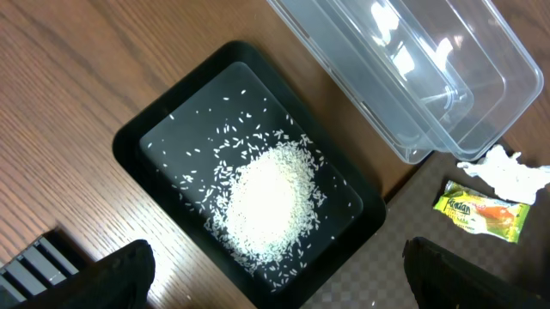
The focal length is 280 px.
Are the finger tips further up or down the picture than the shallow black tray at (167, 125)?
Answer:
down
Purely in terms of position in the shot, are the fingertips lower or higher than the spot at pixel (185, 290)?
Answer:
higher
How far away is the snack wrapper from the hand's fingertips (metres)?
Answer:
0.400
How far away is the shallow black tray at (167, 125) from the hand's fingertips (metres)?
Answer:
0.271
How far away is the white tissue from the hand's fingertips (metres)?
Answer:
0.439
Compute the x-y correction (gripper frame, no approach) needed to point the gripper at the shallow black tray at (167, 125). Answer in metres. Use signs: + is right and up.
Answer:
(-0.127, -0.040)
